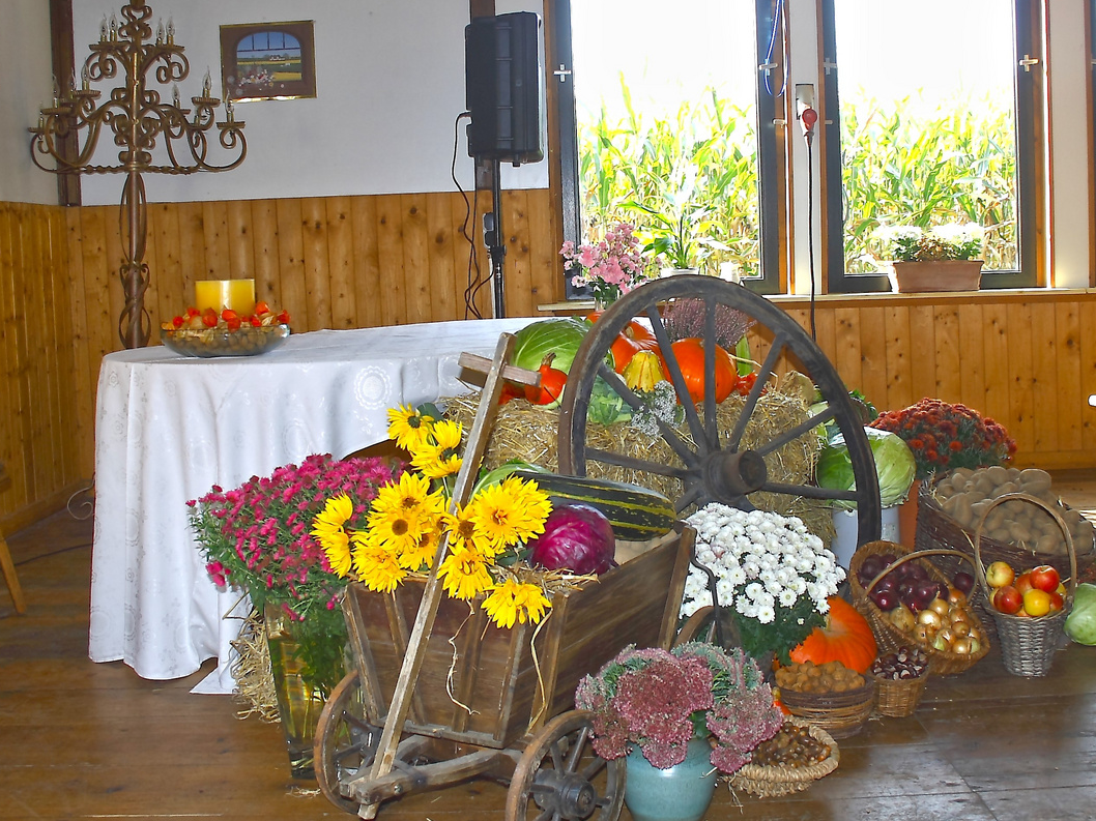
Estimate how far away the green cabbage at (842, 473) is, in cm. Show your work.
Opposite edges: (821, 449), (914, 478)
Actual size ≈ 27.2 cm
Apparent size = √((914 − 821)² + (478 − 449)²) = 97 px
Focal length ≈ 1160 px
Depth = focal length × actual size / apparent size = 1160 × 27.2 / 97 = 325.3 cm
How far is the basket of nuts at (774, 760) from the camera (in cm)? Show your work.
Opposite edges: (757, 796), (824, 730)
Actual size ≈ 17.5 cm
Apparent size = √((824 − 757)² + (796 − 730)²) = 94 px
Depth = focal length × actual size / apparent size = 1160 × 17.5 / 94 = 216.0 cm
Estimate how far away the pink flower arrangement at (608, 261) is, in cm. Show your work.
Opposite edges: (566, 273), (638, 240)
Actual size ≈ 21.9 cm
Apparent size = √((638 − 566)² + (273 − 240)²) = 79 px
Depth = focal length × actual size / apparent size = 1160 × 21.9 / 79 = 321.6 cm
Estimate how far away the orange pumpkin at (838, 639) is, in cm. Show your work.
Opposite edges: (840, 597), (794, 663)
Actual size ≈ 17.5 cm
Apparent size = √((840 − 794)² + (663 − 597)²) = 80 px
Depth = focal length × actual size / apparent size = 1160 × 17.5 / 80 = 253.8 cm
